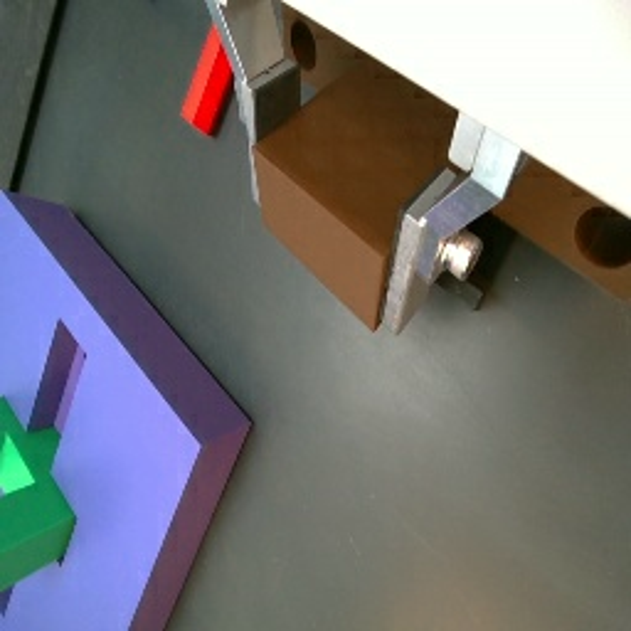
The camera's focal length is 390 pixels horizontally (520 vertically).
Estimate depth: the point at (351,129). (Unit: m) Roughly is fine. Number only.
0.15
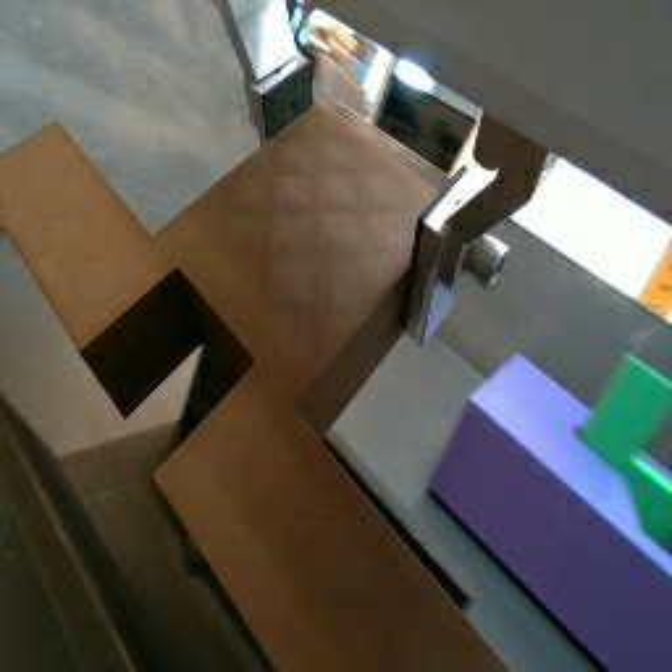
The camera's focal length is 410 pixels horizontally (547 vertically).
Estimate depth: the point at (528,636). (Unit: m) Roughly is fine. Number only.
0.20
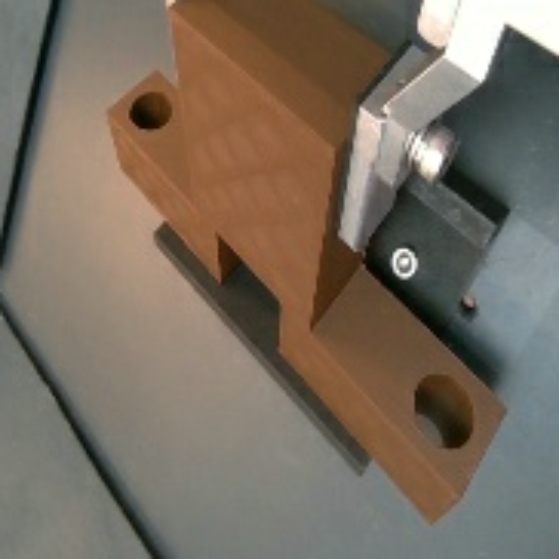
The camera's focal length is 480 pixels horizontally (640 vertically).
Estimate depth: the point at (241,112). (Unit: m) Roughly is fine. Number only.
0.13
